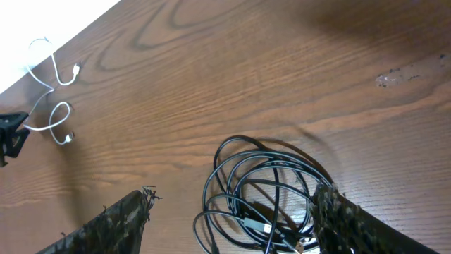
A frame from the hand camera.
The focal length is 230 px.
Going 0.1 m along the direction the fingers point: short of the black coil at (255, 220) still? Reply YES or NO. YES
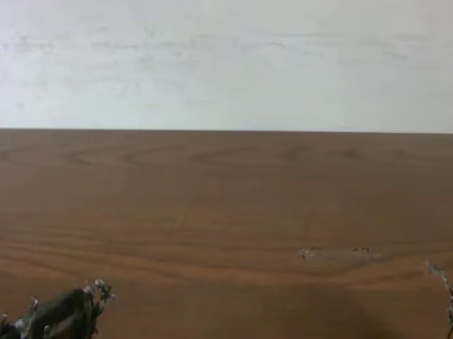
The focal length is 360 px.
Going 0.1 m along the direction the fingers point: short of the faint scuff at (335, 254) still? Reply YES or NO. YES
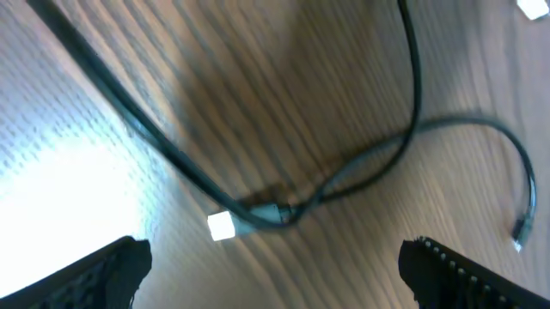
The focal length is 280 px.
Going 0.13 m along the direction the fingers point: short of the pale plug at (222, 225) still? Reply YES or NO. NO
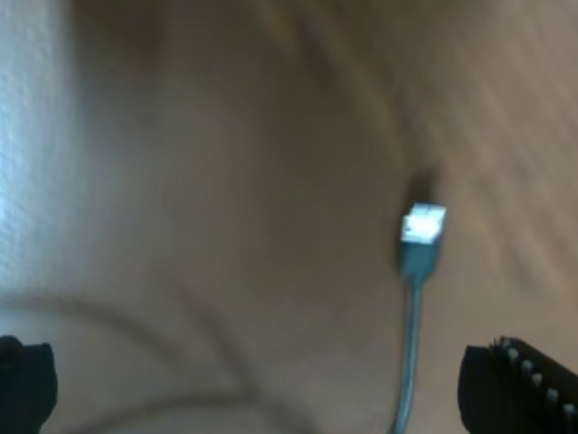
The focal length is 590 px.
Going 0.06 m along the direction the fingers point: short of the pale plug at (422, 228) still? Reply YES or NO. YES
